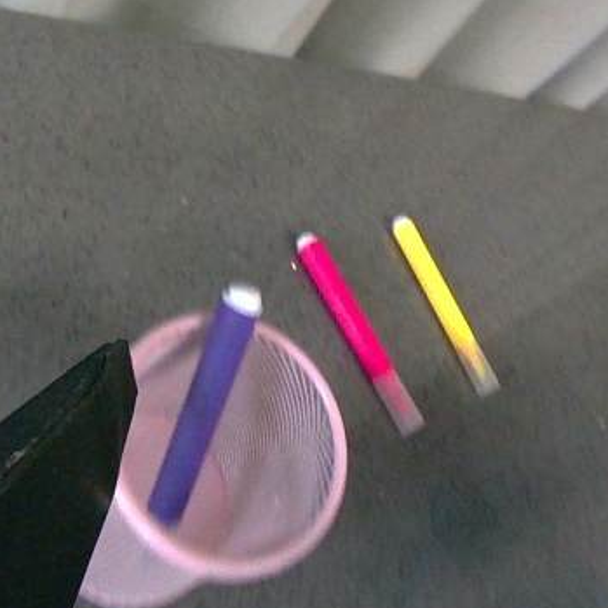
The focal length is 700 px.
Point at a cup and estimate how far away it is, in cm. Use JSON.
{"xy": [223, 495], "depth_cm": 31.5}
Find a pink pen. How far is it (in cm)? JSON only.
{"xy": [354, 326], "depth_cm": 41.9}
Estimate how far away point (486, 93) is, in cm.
72.1
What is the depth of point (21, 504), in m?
0.071
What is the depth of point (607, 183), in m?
0.764
